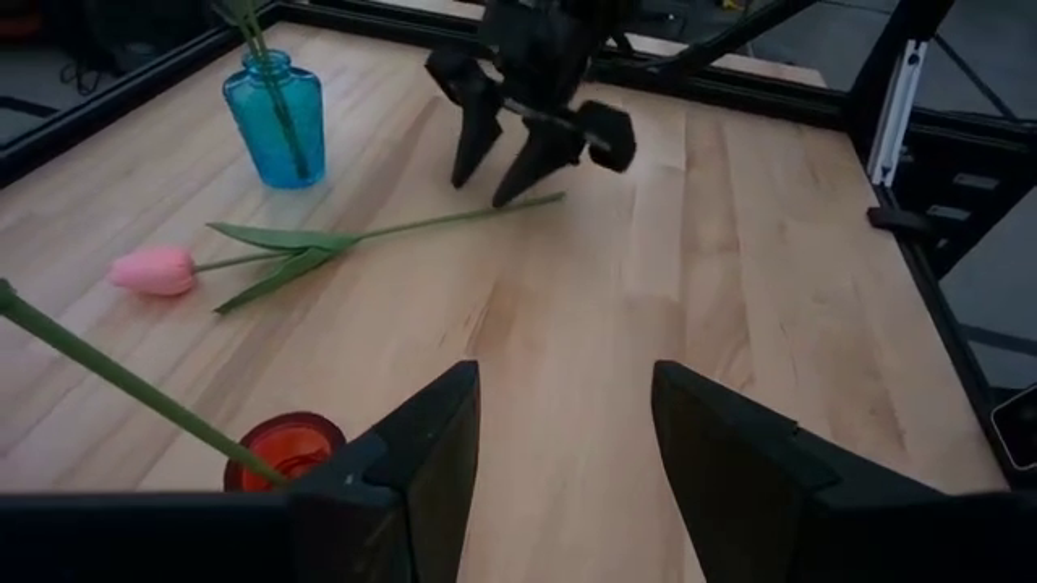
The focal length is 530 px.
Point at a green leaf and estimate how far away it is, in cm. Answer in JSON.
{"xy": [303, 261], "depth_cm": 37.1}
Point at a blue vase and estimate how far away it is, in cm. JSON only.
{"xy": [279, 120], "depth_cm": 39.6}
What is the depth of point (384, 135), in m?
0.51
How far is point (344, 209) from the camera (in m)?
0.43
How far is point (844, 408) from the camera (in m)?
0.34
